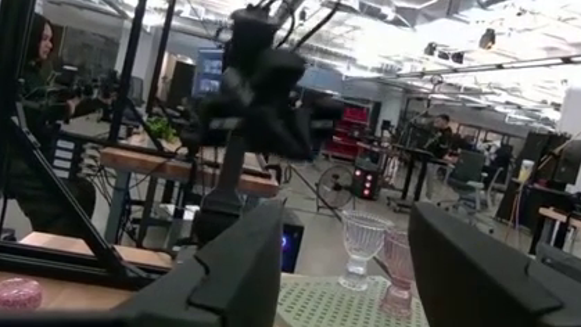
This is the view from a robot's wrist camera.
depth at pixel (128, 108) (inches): 86
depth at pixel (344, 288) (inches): 22
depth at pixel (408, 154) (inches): 224
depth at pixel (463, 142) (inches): 217
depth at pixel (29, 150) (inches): 28
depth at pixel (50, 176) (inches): 28
